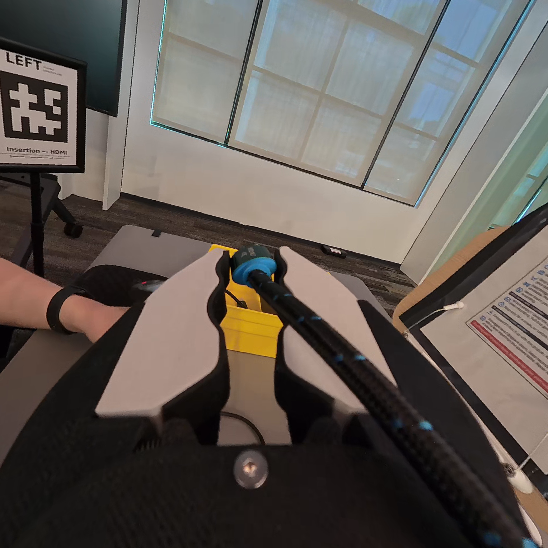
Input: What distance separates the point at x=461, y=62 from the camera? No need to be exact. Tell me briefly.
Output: Maybe 2.8 meters.
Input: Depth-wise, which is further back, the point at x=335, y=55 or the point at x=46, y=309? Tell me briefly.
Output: It's the point at x=335, y=55.
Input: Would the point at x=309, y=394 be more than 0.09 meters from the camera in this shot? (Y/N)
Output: N.
